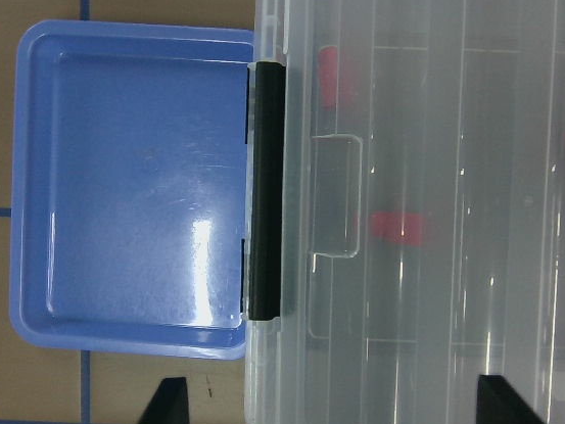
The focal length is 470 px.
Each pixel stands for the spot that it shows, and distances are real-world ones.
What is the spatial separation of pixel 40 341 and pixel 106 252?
4.34 inches

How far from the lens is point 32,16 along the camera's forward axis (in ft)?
1.651

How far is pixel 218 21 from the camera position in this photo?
49.0 centimetres

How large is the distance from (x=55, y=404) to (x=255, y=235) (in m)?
0.360

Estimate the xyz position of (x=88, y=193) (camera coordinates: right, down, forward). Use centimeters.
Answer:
(-20.4, -1.9, 50.6)

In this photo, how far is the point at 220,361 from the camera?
509 millimetres

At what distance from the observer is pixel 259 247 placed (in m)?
0.324

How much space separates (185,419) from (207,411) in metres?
0.404

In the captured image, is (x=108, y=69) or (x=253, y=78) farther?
(x=108, y=69)

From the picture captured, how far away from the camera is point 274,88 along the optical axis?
0.318 m

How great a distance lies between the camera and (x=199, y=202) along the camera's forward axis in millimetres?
500

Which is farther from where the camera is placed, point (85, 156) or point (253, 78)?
point (85, 156)

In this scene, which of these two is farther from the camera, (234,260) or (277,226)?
(234,260)

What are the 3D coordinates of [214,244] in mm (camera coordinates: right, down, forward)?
(-72, 34, 501)

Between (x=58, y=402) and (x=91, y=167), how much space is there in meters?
0.259

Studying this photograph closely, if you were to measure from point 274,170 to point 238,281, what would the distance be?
0.209 metres

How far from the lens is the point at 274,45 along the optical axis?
0.320 m

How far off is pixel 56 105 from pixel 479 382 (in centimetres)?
49.5

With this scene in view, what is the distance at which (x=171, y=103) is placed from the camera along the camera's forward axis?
1.627 ft

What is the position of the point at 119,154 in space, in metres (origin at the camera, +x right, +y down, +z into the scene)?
(-0.171, -0.060, 0.502)

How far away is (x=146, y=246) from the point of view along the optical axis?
0.506 meters
